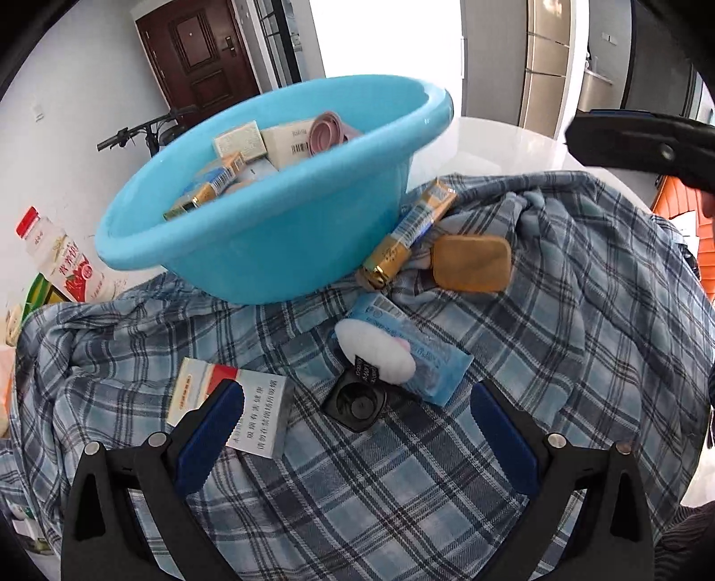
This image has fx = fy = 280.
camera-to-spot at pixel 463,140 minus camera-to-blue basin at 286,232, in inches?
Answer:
8.6 inches
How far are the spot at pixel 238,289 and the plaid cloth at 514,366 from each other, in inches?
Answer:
7.9 inches
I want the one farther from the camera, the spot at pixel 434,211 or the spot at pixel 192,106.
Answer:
the spot at pixel 192,106
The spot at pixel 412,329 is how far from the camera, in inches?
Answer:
6.6 inches
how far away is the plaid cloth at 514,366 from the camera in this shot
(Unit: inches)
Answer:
6.7 inches
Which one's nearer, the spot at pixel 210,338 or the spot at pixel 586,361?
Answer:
the spot at pixel 586,361
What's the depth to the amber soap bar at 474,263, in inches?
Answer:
7.4 inches
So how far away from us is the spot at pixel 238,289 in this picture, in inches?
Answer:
6.9 inches
